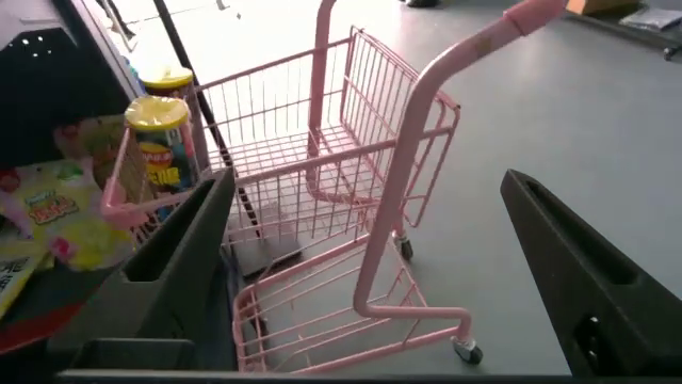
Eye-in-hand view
The scene depth at the blue can located at (x=160, y=144) is 41.8 cm.
The distance between the lens and the surface at (x=265, y=253) is 129.0 cm.
Looking through the camera, the surface at (x=455, y=287) is about 117.5 cm away.
The camera sees the surface at (x=575, y=50) at a depth of 242.2 cm.
Of the surface at (x=176, y=105) and the surface at (x=615, y=184), nearest the camera position is the surface at (x=176, y=105).
The distance from the camera to the surface at (x=547, y=336) is 103.2 cm.
